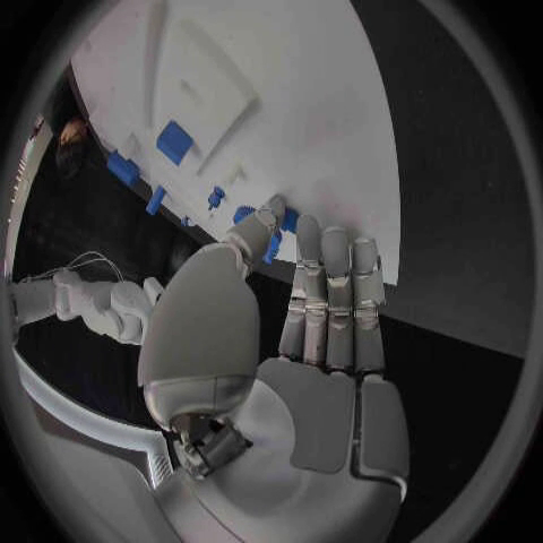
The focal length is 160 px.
- Distance from camera: which is greater, pixel column 221, row 204 or pixel column 315, row 173?
- pixel column 221, row 204
- closest to cam between pixel column 313, row 188 and pixel column 336, row 146?
- Pixel column 336, row 146, I think.
- Determine whether pixel column 282, row 255 is located at a distance greater than 42 centimeters from the camera.
- no
- Pick the nearer of pixel column 190, row 113 and pixel column 146, row 240.
- The closer one is pixel column 190, row 113.
- Estimate how far pixel column 190, row 113 lies from pixel column 146, row 240 in the physical scene. Use cm.
- 72.2 centimeters
